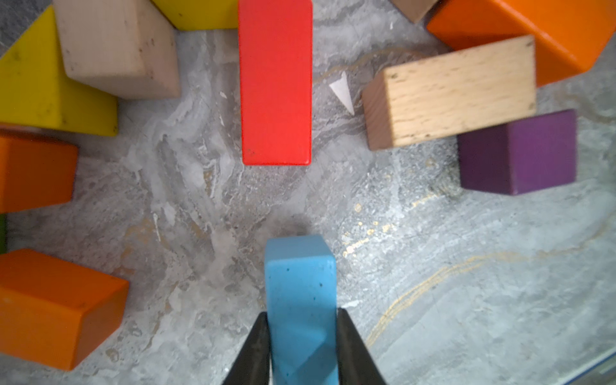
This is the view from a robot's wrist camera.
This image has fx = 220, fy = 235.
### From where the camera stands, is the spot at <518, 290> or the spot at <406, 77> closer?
spot at <406, 77>

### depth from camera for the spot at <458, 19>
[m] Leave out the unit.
0.091

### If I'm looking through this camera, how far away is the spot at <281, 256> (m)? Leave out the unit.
0.084

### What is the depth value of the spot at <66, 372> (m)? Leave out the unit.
0.127

